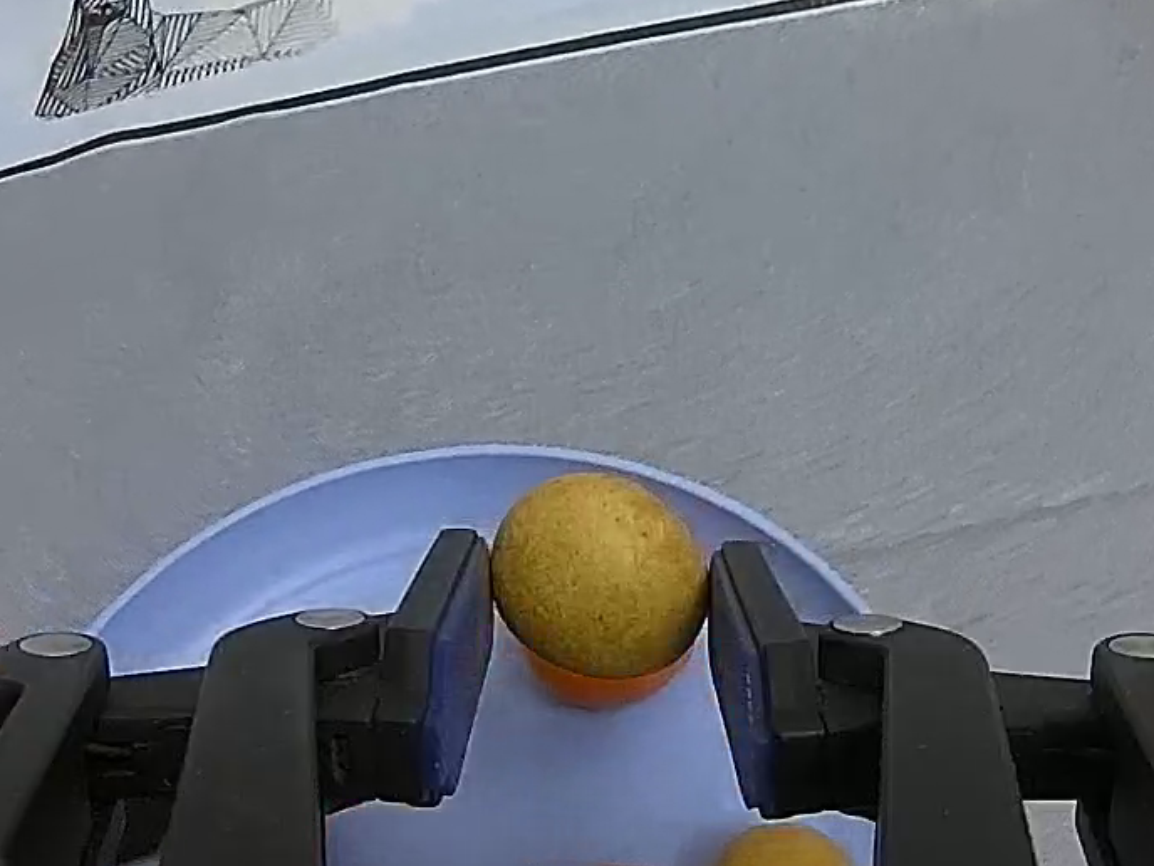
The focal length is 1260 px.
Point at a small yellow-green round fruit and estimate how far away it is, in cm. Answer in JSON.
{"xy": [599, 583], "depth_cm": 13.6}
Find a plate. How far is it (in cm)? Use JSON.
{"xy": [562, 794], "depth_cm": 25.1}
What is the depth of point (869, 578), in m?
0.28
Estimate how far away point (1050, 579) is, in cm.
27.3
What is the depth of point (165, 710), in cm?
8.8
